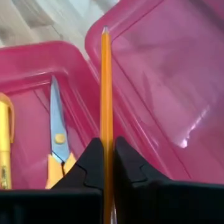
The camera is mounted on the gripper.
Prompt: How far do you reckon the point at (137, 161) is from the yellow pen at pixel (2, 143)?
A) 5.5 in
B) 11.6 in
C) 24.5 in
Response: A)

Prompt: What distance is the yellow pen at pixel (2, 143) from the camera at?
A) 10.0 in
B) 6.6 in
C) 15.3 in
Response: B)

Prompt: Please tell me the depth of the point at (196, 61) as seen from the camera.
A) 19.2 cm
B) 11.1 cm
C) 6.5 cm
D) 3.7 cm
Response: A)

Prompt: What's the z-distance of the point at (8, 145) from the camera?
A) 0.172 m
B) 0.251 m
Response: A)

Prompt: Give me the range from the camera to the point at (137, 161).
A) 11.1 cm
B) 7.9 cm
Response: B)

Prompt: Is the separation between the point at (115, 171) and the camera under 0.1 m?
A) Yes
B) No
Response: A)

